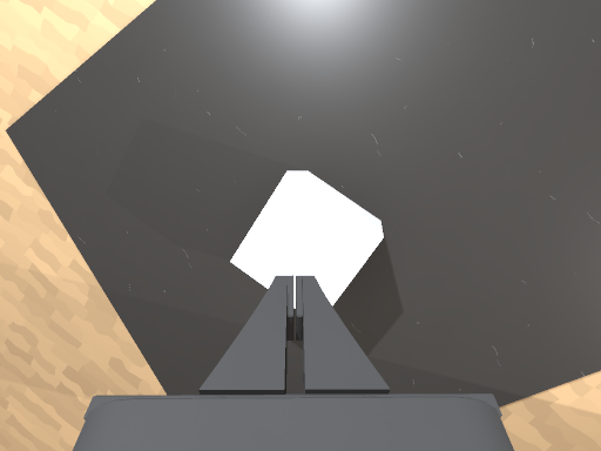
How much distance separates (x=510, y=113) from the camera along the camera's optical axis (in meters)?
0.214

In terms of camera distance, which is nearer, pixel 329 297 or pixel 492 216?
pixel 329 297

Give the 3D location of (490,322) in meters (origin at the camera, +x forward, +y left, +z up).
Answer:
(0.235, -0.126, -0.064)

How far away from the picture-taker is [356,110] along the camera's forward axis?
0.759 ft

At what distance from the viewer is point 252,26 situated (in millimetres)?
236

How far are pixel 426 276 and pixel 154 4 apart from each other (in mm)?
266

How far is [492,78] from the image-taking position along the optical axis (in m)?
0.213

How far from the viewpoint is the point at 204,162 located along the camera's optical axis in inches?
10.14

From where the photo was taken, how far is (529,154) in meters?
0.215

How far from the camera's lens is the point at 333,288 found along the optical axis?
19.0 centimetres

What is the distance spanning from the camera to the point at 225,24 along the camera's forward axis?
0.239 meters

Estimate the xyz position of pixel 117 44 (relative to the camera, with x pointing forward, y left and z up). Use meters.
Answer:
(0.257, 0.133, 0.132)

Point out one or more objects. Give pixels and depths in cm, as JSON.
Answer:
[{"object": "block", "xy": [309, 236], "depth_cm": 18.8}]

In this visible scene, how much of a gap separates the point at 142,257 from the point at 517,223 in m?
0.269

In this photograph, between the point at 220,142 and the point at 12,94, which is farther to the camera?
the point at 12,94

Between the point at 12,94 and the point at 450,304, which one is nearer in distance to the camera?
the point at 450,304

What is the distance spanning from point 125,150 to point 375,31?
0.648ft

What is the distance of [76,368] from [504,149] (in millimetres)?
379
